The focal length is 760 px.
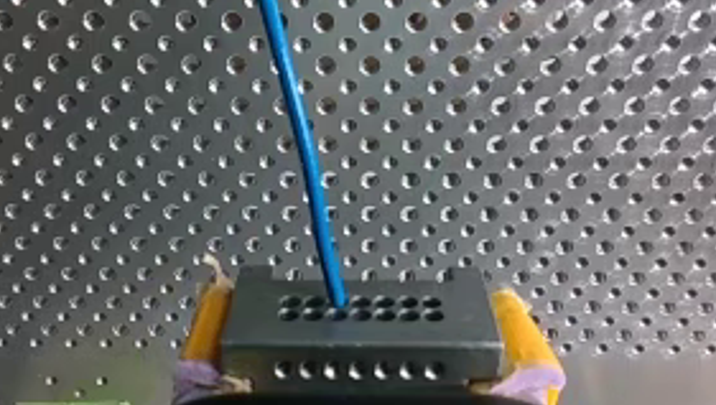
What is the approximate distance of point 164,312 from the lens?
413mm

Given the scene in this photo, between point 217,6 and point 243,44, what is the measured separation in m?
0.019

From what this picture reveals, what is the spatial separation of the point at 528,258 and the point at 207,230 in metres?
0.162

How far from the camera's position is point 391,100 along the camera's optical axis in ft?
1.120

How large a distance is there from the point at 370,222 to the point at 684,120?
0.494 ft

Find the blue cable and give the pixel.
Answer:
(286, 77)

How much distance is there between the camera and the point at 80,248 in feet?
1.285

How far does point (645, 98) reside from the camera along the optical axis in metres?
0.339

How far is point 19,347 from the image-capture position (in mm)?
429

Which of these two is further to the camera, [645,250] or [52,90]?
[645,250]

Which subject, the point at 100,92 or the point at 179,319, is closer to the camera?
the point at 100,92

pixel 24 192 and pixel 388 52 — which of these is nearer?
pixel 388 52

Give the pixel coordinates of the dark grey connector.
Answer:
[370, 352]

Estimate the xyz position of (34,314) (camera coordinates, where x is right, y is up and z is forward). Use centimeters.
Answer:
(-17.5, -6.1, 41.6)

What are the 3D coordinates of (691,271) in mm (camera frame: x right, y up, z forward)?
(169, -35, 390)

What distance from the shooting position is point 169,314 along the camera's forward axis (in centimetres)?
41.6

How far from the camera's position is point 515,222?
376 millimetres

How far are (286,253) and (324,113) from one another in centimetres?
8.2

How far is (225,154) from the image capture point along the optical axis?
0.359m

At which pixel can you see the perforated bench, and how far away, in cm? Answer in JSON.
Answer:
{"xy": [635, 62], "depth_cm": 33.0}
